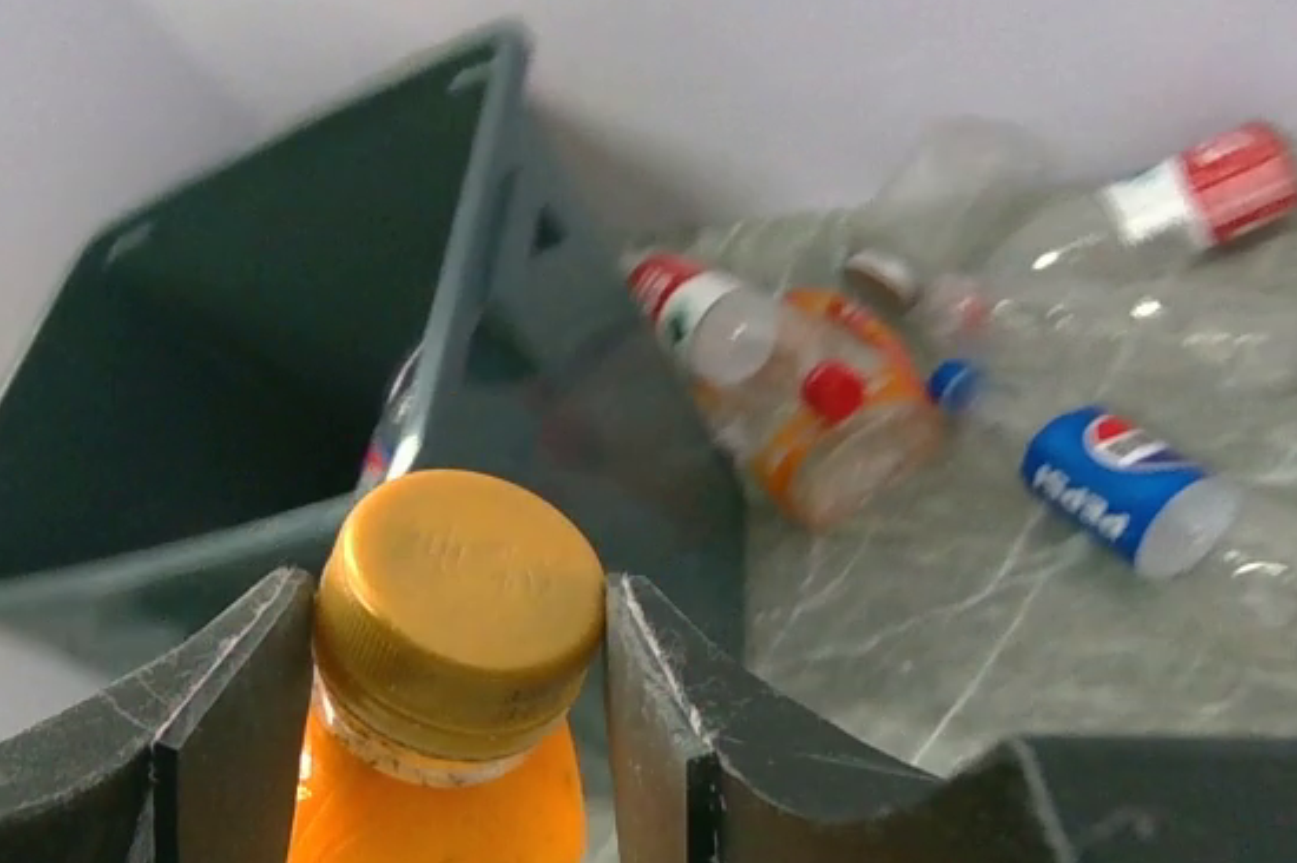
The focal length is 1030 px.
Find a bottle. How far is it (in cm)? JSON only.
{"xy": [1135, 229], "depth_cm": 56.5}
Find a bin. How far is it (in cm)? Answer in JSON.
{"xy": [385, 241], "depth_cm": 57.4}
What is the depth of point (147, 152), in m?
0.949
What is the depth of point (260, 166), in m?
0.547
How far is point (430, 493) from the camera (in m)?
0.144
